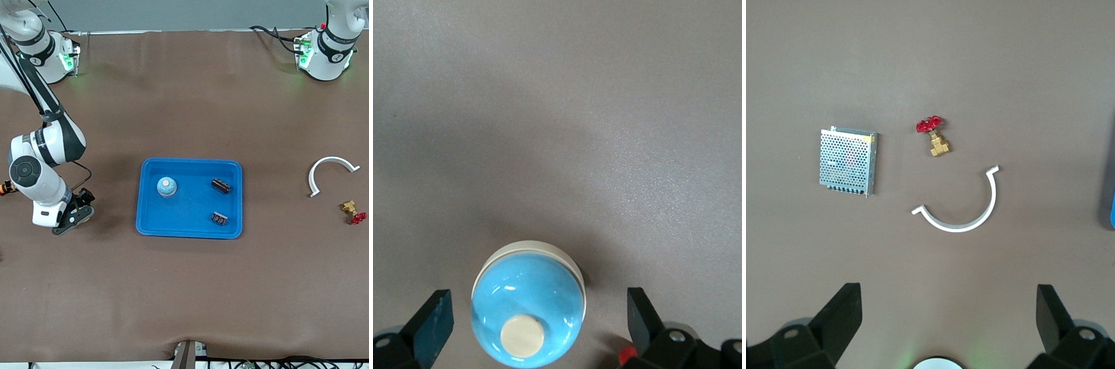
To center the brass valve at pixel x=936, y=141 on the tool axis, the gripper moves five centimetres to the left and eleven centimetres up.
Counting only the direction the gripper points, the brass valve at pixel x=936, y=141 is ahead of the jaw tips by forty-two centimetres.
